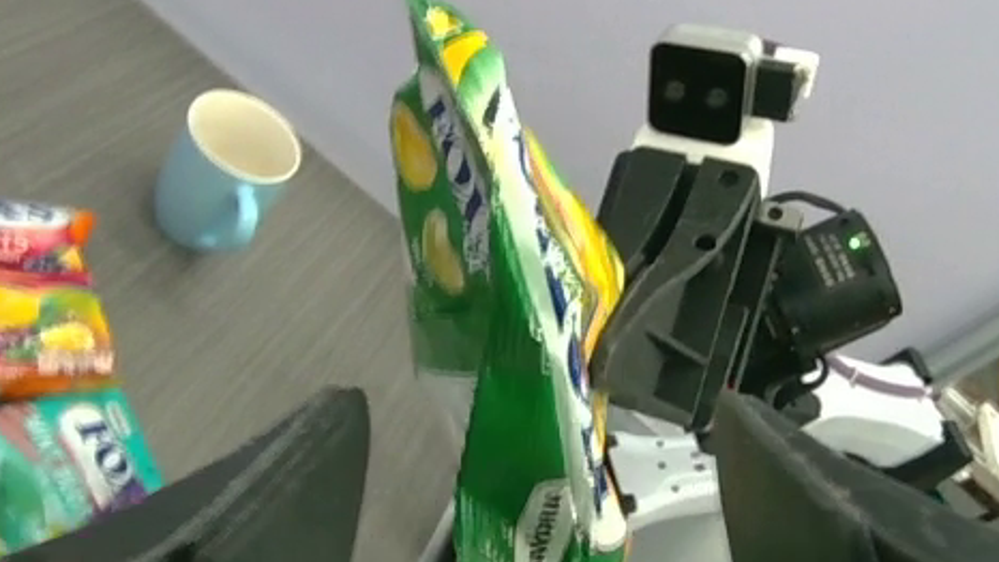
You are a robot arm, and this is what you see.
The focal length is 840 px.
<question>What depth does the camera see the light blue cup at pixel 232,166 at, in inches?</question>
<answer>Roughly 24.4 in.</answer>
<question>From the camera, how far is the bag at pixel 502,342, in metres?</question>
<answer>0.142 m or so.</answer>
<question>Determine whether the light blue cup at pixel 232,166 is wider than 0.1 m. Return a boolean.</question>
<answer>False</answer>
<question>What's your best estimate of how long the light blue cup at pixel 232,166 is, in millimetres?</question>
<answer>Maybe 120 mm.</answer>
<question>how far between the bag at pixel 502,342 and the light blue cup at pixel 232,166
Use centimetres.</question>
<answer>Approximately 54.0 cm.</answer>
